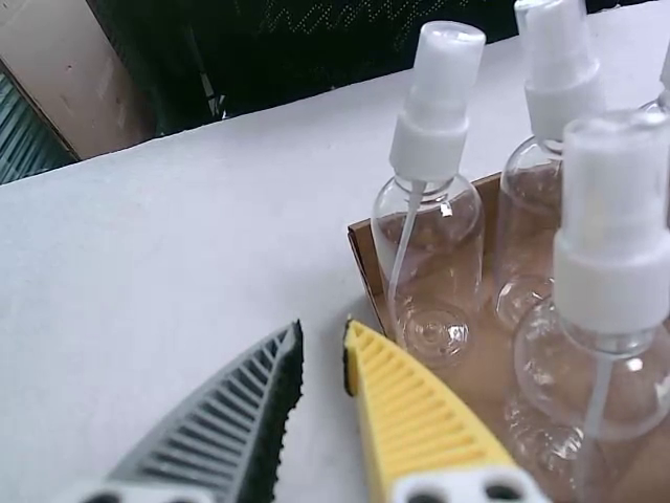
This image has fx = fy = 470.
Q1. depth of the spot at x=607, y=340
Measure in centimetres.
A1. 10.4cm

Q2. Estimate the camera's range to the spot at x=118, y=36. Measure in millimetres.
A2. 1166mm

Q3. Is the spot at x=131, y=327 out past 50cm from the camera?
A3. no

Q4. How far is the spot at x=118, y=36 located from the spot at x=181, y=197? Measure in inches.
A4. 40.9in

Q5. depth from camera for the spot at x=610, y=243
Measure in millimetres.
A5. 93mm

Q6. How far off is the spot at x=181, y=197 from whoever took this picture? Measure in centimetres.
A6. 35.2cm

